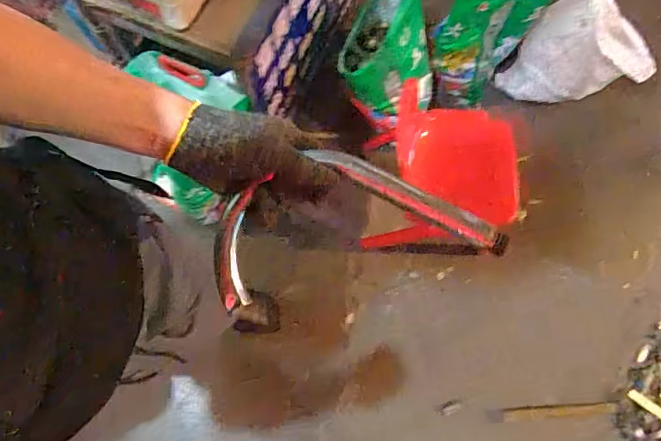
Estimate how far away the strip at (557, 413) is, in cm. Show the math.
Edges: (486, 416), (613, 408)
Real size ≈ 31.7 cm
Size in pixels = √((613 - 486)² + (416 - 408)²) = 127 px
Focal length ≈ 490 px
Distance = focal length × real size / size in pixels = 490 × 31.7 / 127 = 122.3 cm
